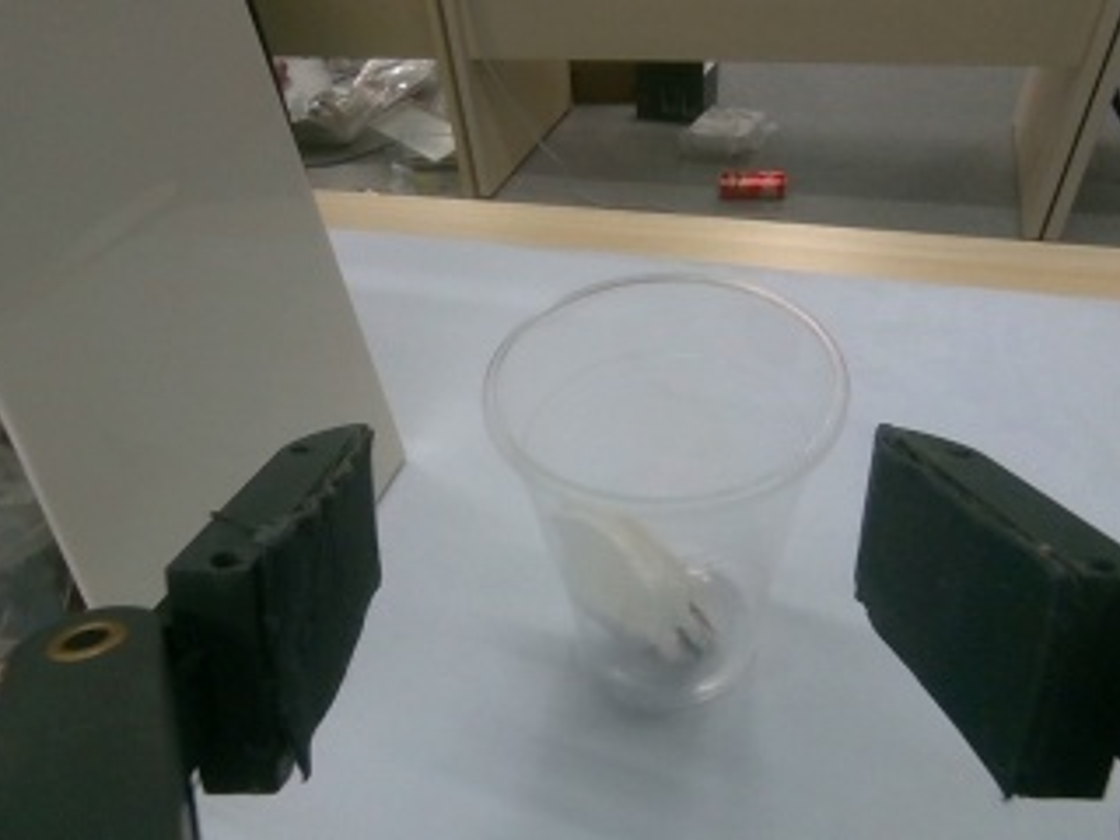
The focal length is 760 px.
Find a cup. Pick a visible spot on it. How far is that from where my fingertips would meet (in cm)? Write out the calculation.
Where the fingertips would meet: at (608, 464), depth ≈ 11.2 cm
Cup: at (649, 348), depth ≈ 17.6 cm
Forward = object depth − fingertip depth = 17.6 − 11.2 = 6.4 cm
Right of the fingertips ≈ 1.4 cm
Down from the fingertips ≈ -2.3 cm
Distance = √(forward² + right² + down²) = √(6.4² + 1.4² + (-2.3)²) = 6.9 cm
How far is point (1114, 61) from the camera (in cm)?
118.3
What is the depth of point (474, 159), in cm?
167.9
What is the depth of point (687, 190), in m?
1.682
